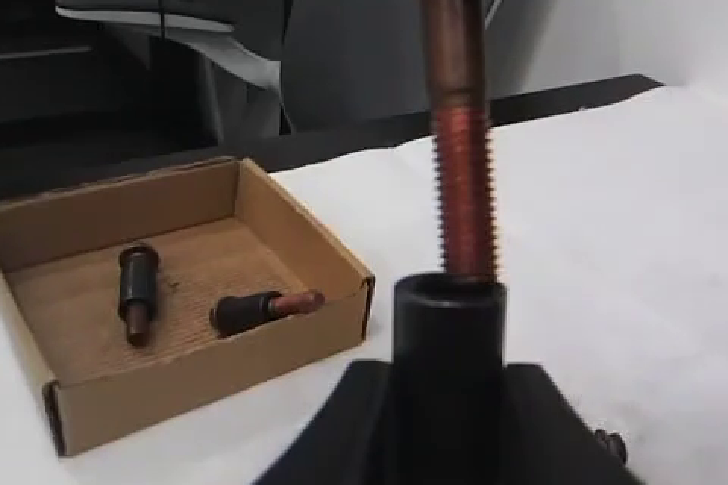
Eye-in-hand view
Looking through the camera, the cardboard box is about 333 millimetres away.
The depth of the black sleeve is 113 millimetres.
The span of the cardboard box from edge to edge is 157 millimetres.
